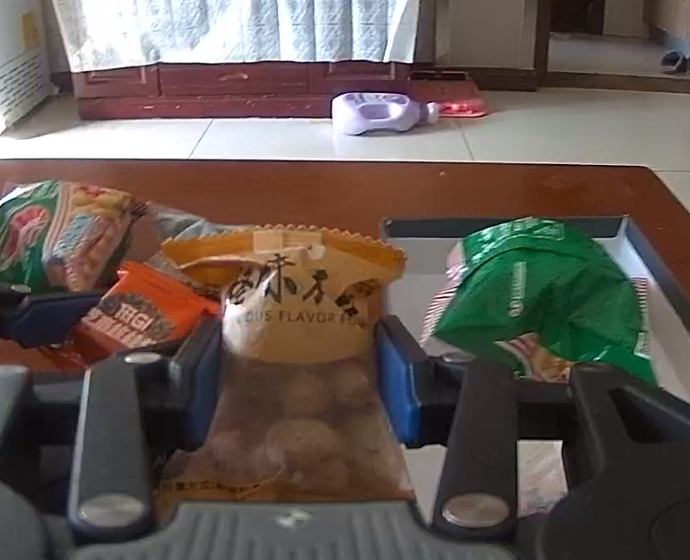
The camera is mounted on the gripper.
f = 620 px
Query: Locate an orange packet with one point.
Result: (140, 315)
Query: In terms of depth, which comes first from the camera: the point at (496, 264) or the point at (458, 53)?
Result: point at (496, 264)
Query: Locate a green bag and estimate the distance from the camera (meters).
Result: (546, 302), 0.29 metres
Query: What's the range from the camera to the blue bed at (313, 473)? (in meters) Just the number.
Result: not in this picture
